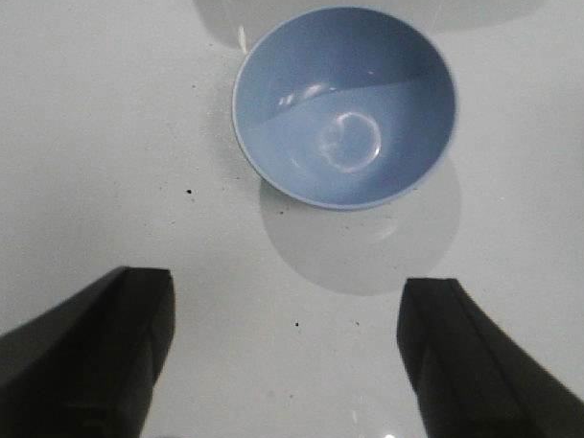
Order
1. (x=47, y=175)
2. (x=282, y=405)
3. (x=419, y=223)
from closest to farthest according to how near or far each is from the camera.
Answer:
(x=282, y=405), (x=419, y=223), (x=47, y=175)

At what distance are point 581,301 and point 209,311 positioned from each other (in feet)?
0.755

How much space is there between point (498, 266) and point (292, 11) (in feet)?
0.799

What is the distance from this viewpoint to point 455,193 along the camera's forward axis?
31.6 cm

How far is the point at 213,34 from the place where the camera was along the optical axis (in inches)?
14.40

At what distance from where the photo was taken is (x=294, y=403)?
11.37 inches

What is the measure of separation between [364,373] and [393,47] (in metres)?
0.207

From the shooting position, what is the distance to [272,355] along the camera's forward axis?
29.7cm

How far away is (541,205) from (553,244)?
0.026m

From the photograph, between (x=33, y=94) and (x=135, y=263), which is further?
(x=33, y=94)

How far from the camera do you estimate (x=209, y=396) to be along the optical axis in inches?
11.56

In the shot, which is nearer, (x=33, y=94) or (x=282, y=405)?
(x=282, y=405)

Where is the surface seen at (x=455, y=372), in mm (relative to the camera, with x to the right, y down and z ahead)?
(28, 26, 82)

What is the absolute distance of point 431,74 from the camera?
29.1cm

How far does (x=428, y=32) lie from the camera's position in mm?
351

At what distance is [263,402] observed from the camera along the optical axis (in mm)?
290

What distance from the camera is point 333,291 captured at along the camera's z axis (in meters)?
0.304

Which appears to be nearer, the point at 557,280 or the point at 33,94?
the point at 557,280

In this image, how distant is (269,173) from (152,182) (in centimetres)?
9.7

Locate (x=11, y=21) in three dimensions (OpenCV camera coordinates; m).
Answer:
(-0.233, -0.164, 0.385)

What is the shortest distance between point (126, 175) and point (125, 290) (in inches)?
10.05

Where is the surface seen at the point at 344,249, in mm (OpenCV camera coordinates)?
(35, 20, 311)

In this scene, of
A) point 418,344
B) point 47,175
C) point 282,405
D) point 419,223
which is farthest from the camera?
point 47,175
